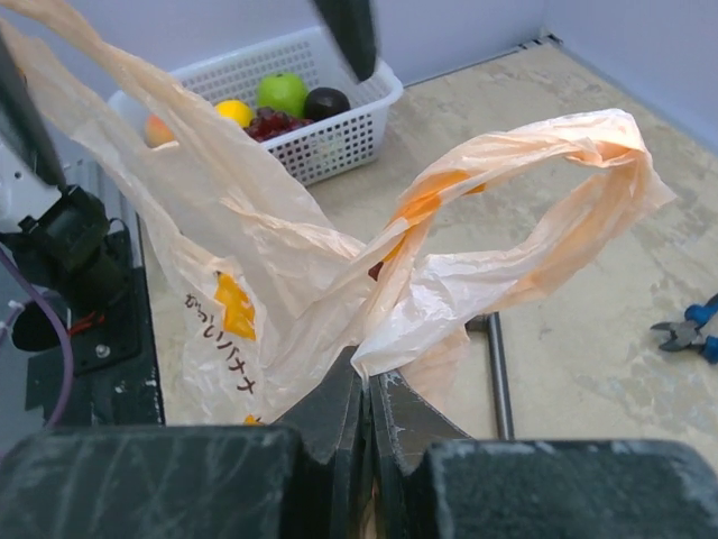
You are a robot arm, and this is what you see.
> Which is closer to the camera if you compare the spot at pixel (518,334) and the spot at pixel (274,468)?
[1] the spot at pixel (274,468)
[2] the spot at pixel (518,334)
[1] the spot at pixel (274,468)
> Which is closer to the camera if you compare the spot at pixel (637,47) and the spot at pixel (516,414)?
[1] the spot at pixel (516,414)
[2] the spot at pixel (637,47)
[1] the spot at pixel (516,414)
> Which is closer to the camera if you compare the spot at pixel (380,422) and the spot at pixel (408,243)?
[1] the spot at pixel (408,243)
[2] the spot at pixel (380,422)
[2] the spot at pixel (380,422)
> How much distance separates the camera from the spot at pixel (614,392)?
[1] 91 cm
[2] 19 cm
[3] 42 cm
[3] 42 cm
